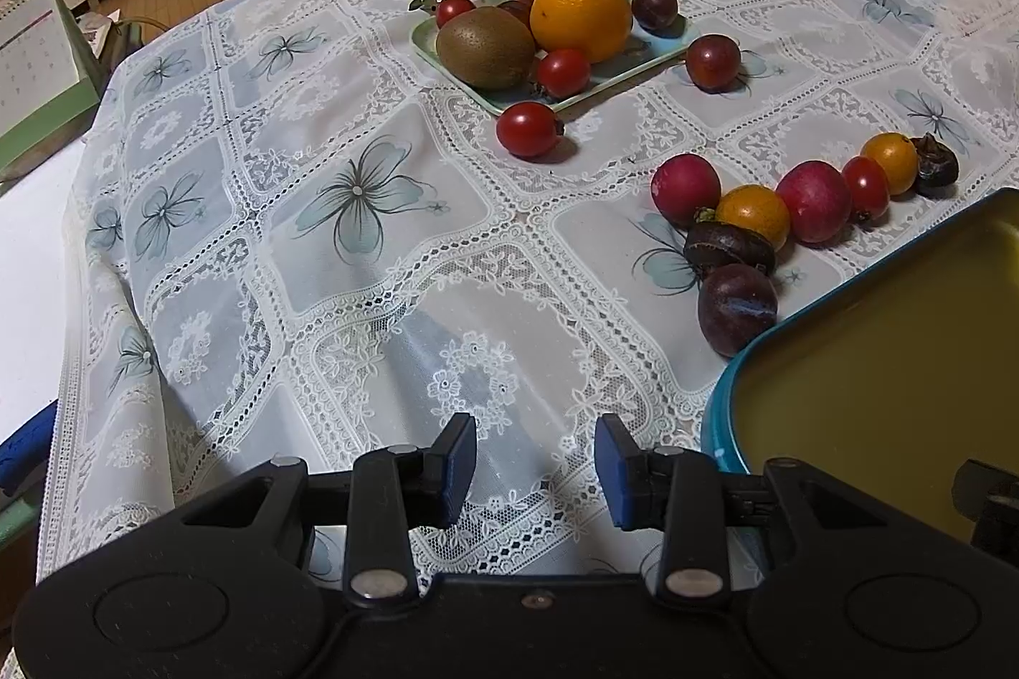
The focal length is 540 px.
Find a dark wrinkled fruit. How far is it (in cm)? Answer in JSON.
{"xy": [738, 297], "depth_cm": 19.8}
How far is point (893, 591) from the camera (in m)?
0.050
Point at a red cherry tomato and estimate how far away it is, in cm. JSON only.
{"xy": [527, 130], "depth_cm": 27.9}
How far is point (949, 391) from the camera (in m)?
0.204
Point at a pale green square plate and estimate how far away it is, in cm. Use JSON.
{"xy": [647, 49], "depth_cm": 35.9}
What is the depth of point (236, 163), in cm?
31.8
